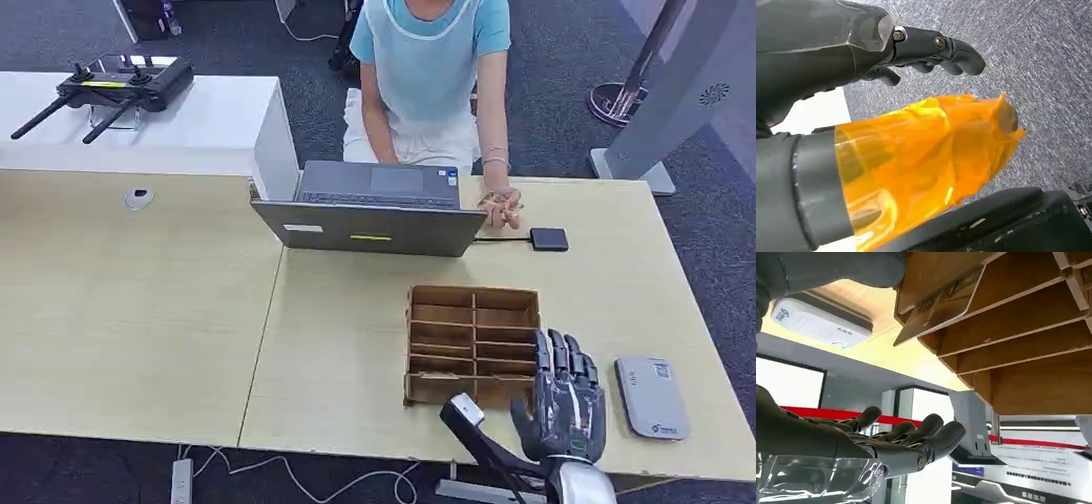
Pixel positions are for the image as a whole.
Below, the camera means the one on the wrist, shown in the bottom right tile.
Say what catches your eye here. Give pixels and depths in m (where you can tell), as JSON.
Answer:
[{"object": "sensor", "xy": [822, 321], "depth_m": 0.299}, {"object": "thin brown card-like plate", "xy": [937, 309], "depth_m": 0.126}, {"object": "box", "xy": [1042, 357]}]

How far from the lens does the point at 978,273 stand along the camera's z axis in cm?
11.9

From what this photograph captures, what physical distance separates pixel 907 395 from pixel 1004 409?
11.606ft

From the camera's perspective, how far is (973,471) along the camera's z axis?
7523 mm

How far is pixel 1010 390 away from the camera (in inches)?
8.75

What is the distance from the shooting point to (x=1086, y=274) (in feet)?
0.403

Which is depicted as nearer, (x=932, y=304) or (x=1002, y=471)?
(x=932, y=304)

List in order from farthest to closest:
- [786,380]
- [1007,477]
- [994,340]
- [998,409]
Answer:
[1007,477], [786,380], [998,409], [994,340]

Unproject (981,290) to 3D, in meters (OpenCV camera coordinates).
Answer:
(0.036, -0.055, 0.147)

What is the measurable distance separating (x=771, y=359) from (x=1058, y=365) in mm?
3398

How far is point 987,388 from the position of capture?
23.4cm

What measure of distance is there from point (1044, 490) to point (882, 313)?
23.221 feet

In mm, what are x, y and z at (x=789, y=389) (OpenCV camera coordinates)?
(-1805, 159, 2906)

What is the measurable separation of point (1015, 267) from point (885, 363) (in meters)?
0.426

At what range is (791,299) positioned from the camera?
26.7 centimetres

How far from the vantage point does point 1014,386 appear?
22.0cm

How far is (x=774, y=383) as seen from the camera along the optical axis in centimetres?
281.5

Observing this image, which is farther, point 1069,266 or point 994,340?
point 994,340
